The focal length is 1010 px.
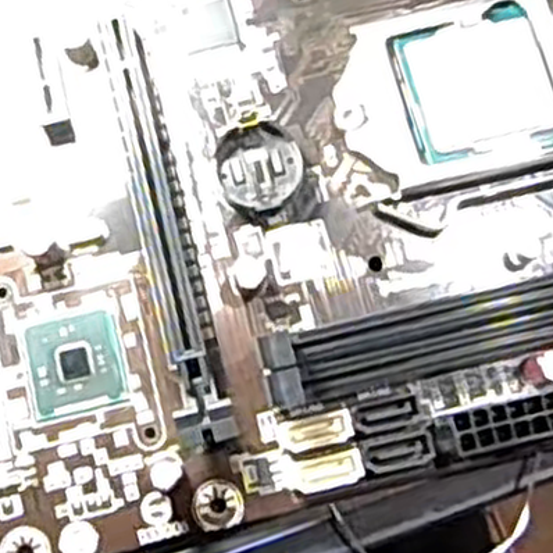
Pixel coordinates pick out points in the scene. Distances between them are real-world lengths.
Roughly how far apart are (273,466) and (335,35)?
111 mm

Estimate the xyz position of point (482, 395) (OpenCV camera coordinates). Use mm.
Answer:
(49, 28, 250)

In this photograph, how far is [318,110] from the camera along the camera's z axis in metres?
0.26

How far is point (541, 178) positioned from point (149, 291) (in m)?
0.10

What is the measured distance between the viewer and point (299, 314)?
0.819 feet

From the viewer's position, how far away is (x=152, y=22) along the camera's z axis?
25.9cm

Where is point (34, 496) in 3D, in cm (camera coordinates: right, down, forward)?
(-5.7, 5.1, 23.9)

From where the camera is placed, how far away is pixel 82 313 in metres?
0.25

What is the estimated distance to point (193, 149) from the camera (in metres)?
0.26

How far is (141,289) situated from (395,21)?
94 mm

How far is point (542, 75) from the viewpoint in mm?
258

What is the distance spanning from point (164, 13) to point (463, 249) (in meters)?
0.10

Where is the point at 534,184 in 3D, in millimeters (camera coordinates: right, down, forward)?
(64, -23, 255)

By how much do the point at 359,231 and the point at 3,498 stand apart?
0.348 feet

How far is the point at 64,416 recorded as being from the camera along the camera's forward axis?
242mm

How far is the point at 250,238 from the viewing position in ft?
0.83

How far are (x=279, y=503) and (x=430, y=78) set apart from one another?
0.11 m

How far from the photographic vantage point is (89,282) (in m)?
0.25
